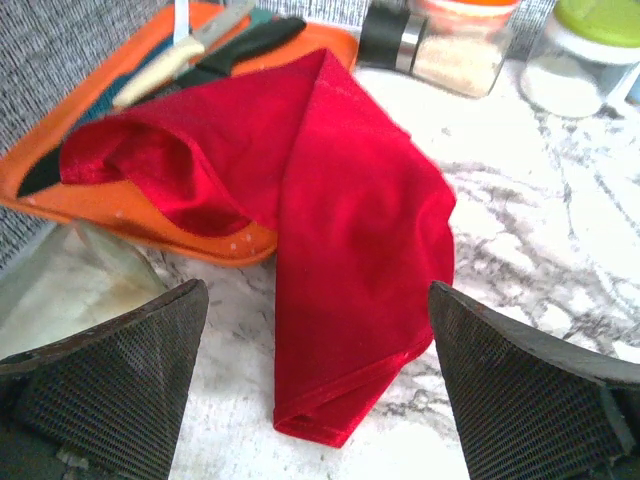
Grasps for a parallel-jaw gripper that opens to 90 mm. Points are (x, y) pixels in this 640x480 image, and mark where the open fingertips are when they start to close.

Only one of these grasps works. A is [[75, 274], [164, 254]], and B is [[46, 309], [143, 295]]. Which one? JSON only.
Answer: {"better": "A", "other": "finger_hits_object"}

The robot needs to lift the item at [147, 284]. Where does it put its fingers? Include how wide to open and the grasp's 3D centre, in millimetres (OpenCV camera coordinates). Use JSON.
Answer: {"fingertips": [[90, 278], [136, 239]], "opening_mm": 34, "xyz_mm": [-122, 10, 230]}

